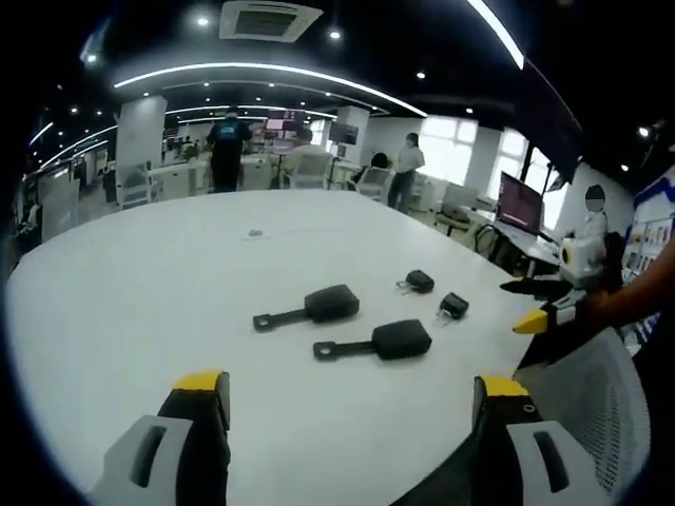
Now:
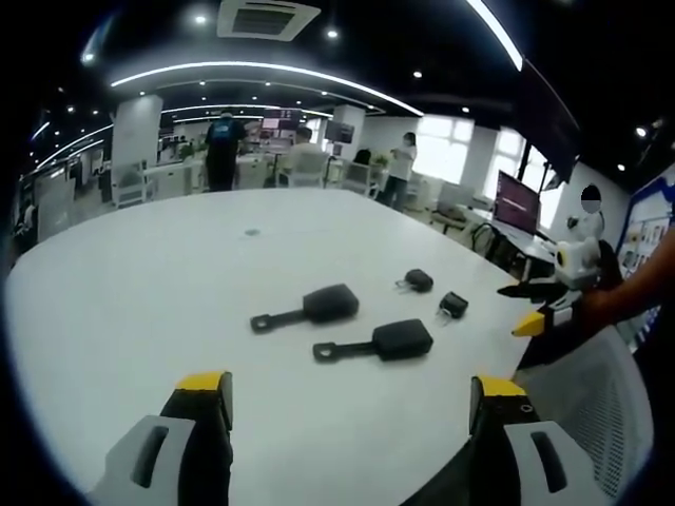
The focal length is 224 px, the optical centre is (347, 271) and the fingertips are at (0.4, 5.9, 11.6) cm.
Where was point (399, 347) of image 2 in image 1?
[398, 346]
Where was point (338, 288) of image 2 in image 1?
[339, 288]
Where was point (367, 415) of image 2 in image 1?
[365, 412]
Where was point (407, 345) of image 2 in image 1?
[406, 344]
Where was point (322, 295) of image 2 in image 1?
[323, 295]
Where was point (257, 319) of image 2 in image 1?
[259, 318]
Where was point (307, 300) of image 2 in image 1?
[308, 301]
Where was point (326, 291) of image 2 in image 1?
[327, 291]
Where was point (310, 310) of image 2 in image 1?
[311, 310]
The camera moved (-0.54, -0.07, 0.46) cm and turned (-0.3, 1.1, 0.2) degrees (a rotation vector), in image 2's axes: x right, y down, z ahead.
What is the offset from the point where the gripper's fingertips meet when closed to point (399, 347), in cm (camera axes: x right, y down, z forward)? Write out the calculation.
Same point in image 1: (398, 346)
Lens distortion: small
Corrected for the turn = (398, 346) rotated by (0.3, -1.1, -0.2) degrees = (394, 344)
Disparity in x = 394 - 399 = -5 px, too small to triangulate
Depth ≈ 26.8 cm
Right of the camera ≈ 6.6 cm
Down from the camera ≈ 9.6 cm
Offset = (right, down, depth) - fingertips = (6.6, 9.6, 26.8) - (0.4, 5.9, 11.6) = (6.2, 3.7, 15.2) cm
Is that point where the fingertips would close? no
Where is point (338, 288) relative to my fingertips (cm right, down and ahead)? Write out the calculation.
Same point in image 1: (339, 288)
Lens distortion: small
Corrected for the turn = (339, 288) rotated by (0.3, -1.1, -0.2) degrees = (335, 287)
Disparity in x = 335 - 338 = -3 px, too small to triangulate
Depth ≈ 35.0 cm
Right of the camera = (x - centre x) × depth / focal length = (338 - 347) × 35.0 / 224 = -1.4 cm
Down from the camera = (y - centre y) × depth / focal length = (288 - 271) × 35.0 / 224 = 2.7 cm
Offset = (right, down, depth) - fingertips = (-1.4, 2.7, 35.0) - (0.4, 5.9, 11.6) = (-1.8, -3.2, 23.4) cm
Is that point where the fingertips would close? no
